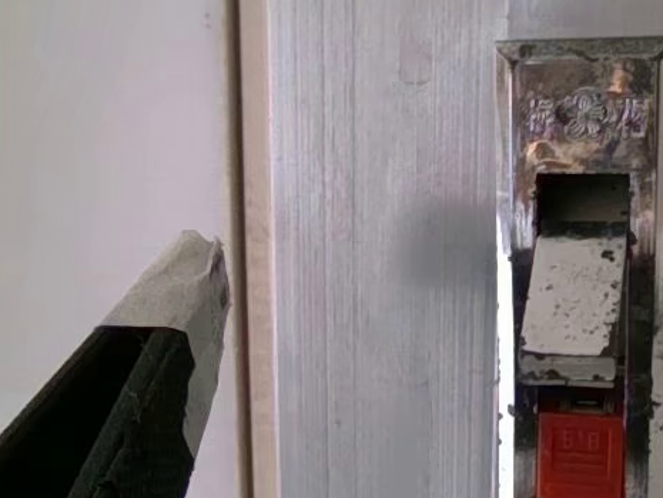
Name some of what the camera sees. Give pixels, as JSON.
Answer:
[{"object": "small red latch", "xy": [582, 463]}]

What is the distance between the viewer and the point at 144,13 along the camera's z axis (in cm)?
39.8

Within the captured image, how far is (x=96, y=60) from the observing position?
408 mm

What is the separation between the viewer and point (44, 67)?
0.416 meters

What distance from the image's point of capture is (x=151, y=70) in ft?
1.312
